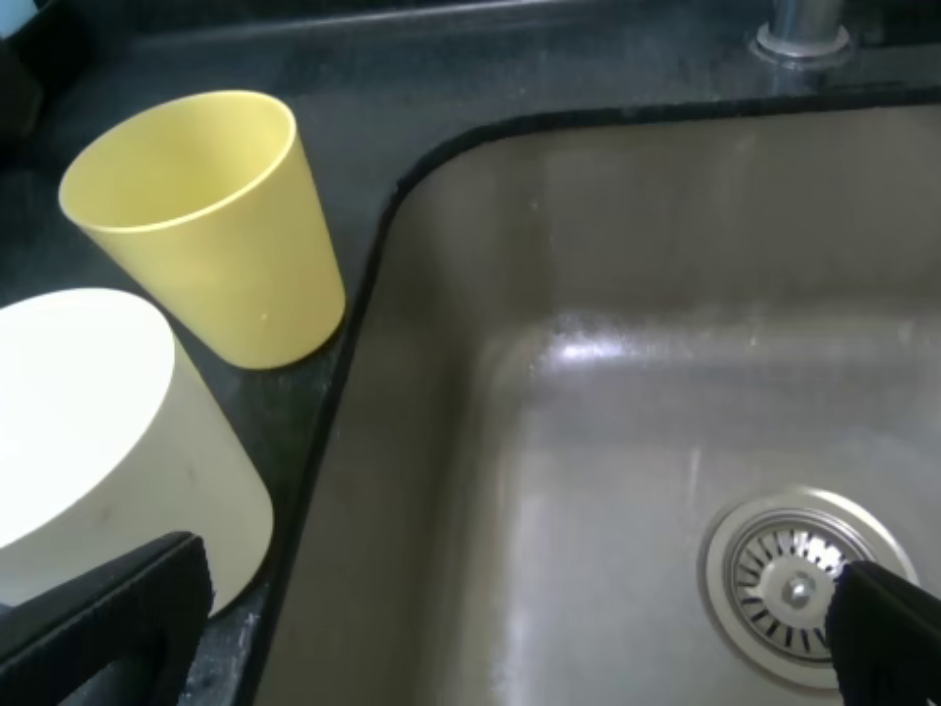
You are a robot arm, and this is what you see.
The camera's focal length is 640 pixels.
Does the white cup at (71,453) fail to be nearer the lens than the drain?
no
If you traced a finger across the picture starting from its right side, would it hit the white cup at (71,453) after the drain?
yes
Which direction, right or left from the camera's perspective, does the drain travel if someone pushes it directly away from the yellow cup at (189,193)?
right
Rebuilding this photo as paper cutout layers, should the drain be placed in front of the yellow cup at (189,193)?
no
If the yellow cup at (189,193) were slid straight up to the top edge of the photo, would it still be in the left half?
yes
